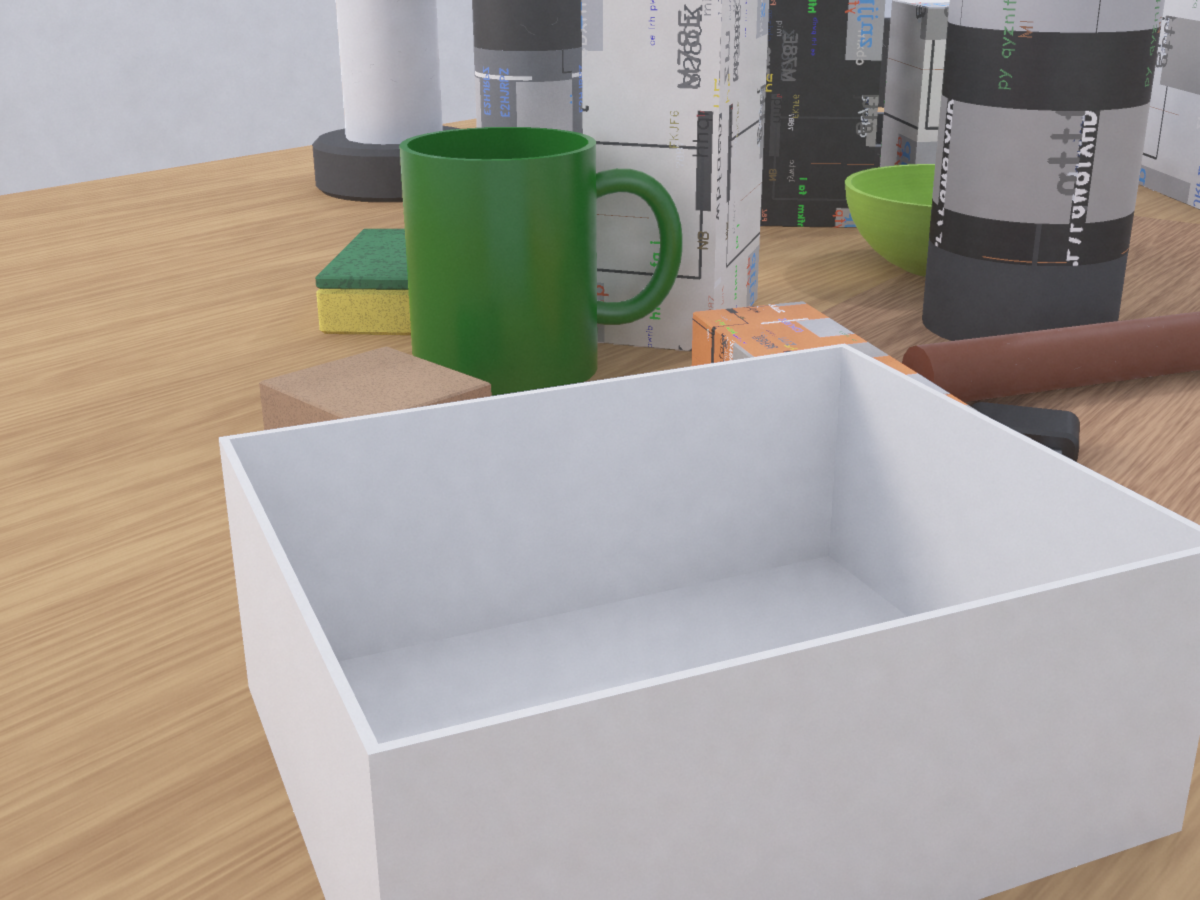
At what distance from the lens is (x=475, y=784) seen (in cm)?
21.8

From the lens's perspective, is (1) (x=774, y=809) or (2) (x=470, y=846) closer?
(2) (x=470, y=846)

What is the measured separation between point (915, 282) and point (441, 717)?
45.4 cm

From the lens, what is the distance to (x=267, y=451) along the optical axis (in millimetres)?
333

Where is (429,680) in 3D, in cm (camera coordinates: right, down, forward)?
(-4.4, 6.0, 35.3)

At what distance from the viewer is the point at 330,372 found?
1.651 ft

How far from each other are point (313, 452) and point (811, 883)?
15.9 cm

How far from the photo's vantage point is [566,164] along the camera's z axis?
0.53m

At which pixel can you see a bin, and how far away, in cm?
[694, 570], 39.9 cm

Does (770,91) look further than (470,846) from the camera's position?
Yes

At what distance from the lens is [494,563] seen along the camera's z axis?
0.37 metres

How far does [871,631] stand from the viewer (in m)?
0.24

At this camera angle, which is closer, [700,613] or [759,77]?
[700,613]

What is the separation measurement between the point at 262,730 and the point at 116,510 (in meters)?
0.15

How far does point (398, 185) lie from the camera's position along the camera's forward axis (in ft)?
2.94

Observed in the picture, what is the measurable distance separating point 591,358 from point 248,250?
0.30 metres

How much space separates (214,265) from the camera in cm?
75.6

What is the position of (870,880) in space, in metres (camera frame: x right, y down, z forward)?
(0.052, 0.083, 0.265)
